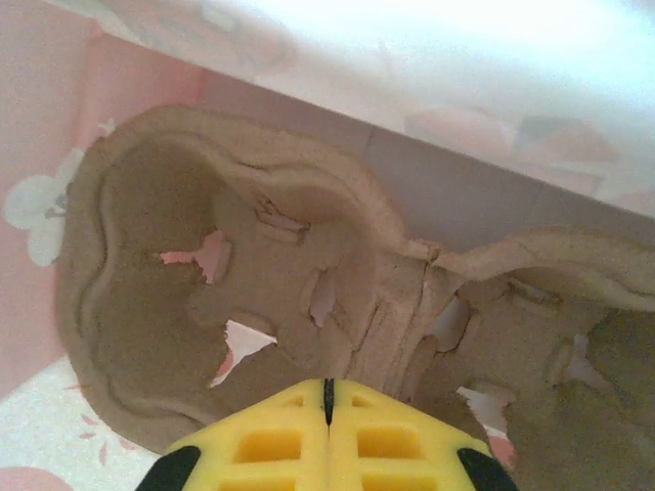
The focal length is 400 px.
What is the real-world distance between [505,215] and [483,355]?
53mm

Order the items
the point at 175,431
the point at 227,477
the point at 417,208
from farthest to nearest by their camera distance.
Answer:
the point at 417,208 > the point at 175,431 > the point at 227,477

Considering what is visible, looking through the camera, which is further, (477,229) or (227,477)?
(477,229)

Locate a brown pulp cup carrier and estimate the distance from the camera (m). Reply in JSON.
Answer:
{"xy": [307, 275], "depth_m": 0.166}

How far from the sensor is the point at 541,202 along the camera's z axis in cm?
14.3

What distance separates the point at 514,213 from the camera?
147 millimetres

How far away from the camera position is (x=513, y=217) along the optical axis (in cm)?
14.7

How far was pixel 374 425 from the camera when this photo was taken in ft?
0.232

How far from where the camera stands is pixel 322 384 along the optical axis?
8.7 centimetres

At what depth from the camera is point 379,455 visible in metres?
0.073

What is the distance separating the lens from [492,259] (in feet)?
0.326

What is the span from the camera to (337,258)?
0.157 meters

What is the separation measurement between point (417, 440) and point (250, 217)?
4.60 inches

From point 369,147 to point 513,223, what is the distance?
2.36 inches

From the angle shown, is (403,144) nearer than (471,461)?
No

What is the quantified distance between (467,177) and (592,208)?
0.044 m

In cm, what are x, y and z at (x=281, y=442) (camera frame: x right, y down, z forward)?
(-0.8, 3.4, 7.1)

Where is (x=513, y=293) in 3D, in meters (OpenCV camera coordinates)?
(0.066, 0.015, 0.142)
